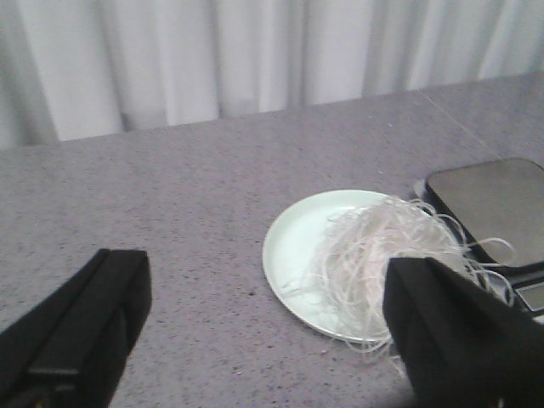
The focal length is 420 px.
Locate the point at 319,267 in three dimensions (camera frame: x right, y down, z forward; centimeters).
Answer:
(4.6, 8.1, 41.0)

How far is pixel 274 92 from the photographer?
670 millimetres

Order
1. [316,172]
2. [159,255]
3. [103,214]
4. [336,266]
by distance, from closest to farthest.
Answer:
[336,266], [159,255], [103,214], [316,172]

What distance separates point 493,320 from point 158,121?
25.68 inches

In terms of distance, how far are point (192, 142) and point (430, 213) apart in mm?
343

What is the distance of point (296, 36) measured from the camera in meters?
0.65

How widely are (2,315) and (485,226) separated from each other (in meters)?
0.46

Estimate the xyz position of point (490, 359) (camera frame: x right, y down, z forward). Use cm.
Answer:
(3.7, 2.9, 7.1)

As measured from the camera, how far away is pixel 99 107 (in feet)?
2.04

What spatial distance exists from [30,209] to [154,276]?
0.20 metres

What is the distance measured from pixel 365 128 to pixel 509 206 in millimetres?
246

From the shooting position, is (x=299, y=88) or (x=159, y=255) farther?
(x=299, y=88)

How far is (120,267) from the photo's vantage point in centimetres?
9.7

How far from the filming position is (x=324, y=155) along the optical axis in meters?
0.57

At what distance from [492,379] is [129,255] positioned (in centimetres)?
7.9

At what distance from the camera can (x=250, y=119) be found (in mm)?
660

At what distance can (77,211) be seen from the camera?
498 millimetres

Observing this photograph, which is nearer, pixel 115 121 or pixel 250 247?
pixel 250 247

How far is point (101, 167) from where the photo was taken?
1.863 feet

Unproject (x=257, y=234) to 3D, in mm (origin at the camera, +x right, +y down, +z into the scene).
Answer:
(-17, 54, 455)

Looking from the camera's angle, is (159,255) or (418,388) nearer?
(418,388)

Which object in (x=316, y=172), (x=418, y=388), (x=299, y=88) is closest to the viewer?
(x=418, y=388)

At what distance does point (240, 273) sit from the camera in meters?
0.41
